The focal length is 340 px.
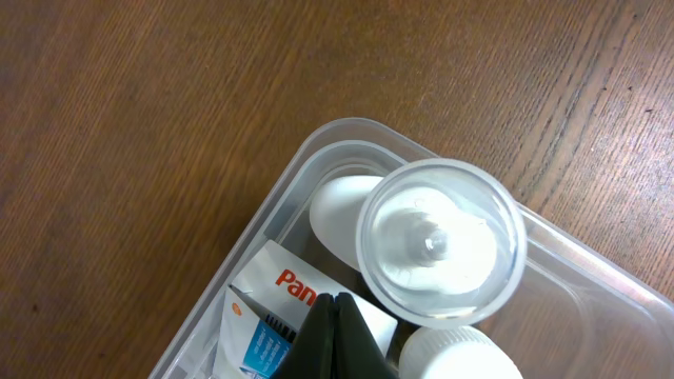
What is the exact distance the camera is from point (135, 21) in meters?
0.22

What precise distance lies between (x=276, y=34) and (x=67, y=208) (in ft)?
0.57

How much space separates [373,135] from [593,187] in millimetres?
131

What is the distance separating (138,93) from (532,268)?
26.5cm

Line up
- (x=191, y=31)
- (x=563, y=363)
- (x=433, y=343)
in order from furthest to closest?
(x=191, y=31), (x=563, y=363), (x=433, y=343)

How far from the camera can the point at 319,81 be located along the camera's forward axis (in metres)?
0.21

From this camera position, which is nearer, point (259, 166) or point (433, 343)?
point (433, 343)

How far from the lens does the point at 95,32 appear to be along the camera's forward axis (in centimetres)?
22.5

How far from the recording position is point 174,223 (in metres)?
0.21

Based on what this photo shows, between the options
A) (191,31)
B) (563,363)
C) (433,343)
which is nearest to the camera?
(433,343)

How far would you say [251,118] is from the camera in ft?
0.70

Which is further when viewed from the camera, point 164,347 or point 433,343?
point 164,347

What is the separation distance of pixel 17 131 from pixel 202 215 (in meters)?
0.14

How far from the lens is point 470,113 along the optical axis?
0.670ft

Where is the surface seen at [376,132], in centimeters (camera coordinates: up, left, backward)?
(3.5, -2.3, -20.7)

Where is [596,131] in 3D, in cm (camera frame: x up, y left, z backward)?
(3.5, -15.1, -19.8)

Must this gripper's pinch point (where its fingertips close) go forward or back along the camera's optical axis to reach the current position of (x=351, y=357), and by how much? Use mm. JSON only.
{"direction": "back", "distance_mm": 34}

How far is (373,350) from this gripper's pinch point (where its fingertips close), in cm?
3.3

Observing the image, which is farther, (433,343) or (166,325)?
(166,325)

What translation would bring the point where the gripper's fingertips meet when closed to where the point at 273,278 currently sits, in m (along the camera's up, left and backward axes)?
(0.007, 0.018, -0.007)

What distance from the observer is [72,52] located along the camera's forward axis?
0.23 meters

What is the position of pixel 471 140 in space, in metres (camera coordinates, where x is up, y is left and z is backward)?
(0.030, -0.079, -0.203)

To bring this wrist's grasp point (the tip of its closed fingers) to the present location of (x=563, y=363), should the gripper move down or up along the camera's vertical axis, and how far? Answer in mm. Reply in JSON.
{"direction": "down", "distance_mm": 64}

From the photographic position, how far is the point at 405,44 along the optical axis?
0.21 m

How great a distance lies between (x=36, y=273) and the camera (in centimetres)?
21.6

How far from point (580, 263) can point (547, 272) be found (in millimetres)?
20

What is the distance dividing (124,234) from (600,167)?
0.29 meters
